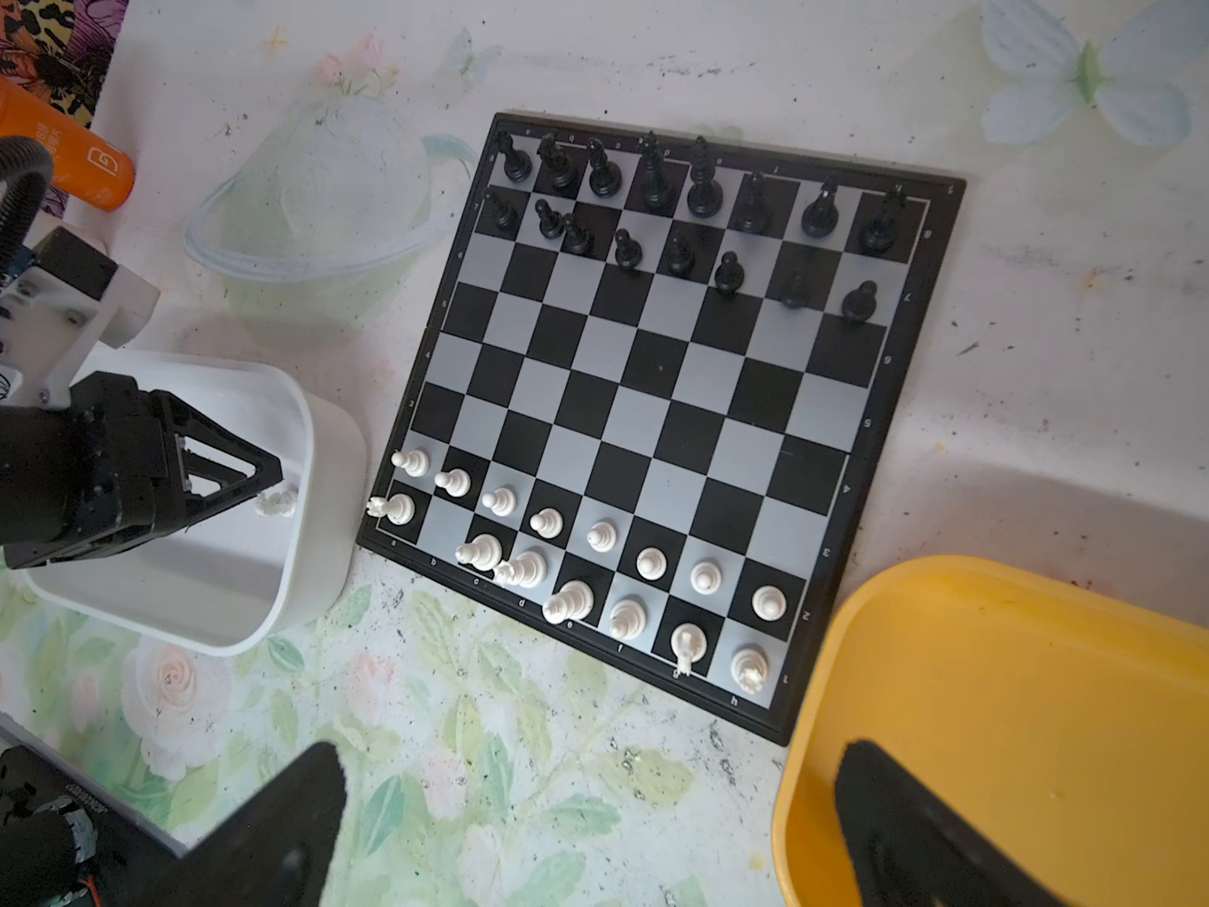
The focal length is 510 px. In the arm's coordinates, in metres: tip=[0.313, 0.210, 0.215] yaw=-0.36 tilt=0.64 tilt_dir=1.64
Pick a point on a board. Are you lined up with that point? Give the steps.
Board: pixel (667, 407)
Going straight down, the gripper lands at: (688, 620)
Gap right in the image ≈ -0.009 m
Gap up in the image ≈ 0.109 m
Image right, in the arm's axes = (cos(yaw), sin(yaw)) = (cos(-0.36), sin(-0.36)) = (0.936, -0.352)
Image up, in the arm's axes = (-sin(yaw), cos(yaw)) = (0.352, 0.936)
Move = gap right × image right + gap up × image up = -0.009 × (0.936, -0.352) + 0.109 × (0.352, 0.936) = (0.030, 0.105) m
Target = tip + move = (0.313, 0.210) + (0.030, 0.105) = (0.343, 0.315) m
Distance to move = √(0.030² + 0.105²) = 0.109 m
Lined up (within 0.02 m)? 0.109 ≥ 0.02, so no
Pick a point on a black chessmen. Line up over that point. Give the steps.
Black chessmen: pixel (703, 199)
Going straight down, the gripper lands at: (688, 620)
Gap right in the image ≈ 0.014 m
Gap up in the image ≈ 0.218 m
Image right, in the arm's axes = (cos(yaw), sin(yaw)) = (cos(-0.36), sin(-0.36)) = (0.936, -0.352)
Image up, in the arm's axes = (-sin(yaw), cos(yaw)) = (0.352, 0.936)
Move = gap right × image right + gap up × image up = 0.014 × (0.936, -0.352) + 0.218 × (0.352, 0.936) = (0.090, 0.199) m
Target = tip + move = (0.313, 0.210) + (0.090, 0.199) = (0.403, 0.409) m
Distance to move = √(0.090² + 0.199²) = 0.218 m
Lined up already (within 0.02 m)? 0.218 ≥ 0.02, so no
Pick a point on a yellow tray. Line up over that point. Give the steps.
Yellow tray: pixel (1115, 738)
Going straight down, the gripper lands at: (688, 620)
Gap right in the image ≈ 0.190 m
Gap up in the image ≈ -0.044 m
Image right, in the arm's axes = (cos(yaw), sin(yaw)) = (cos(-0.36), sin(-0.36)) = (0.936, -0.352)
Image up, in the arm's axes = (-sin(yaw), cos(yaw)) = (0.352, 0.936)
Move = gap right × image right + gap up × image up = 0.190 × (0.936, -0.352) + (-0.044) × (0.352, 0.936) = (0.162, -0.108) m
Target = tip + move = (0.313, 0.210) + (0.162, -0.108) = (0.475, 0.102) m
Distance to move = √(0.162² + (-0.108)²) = 0.195 m
Lined up already (within 0.02 m)? 0.195 ≥ 0.02, so no
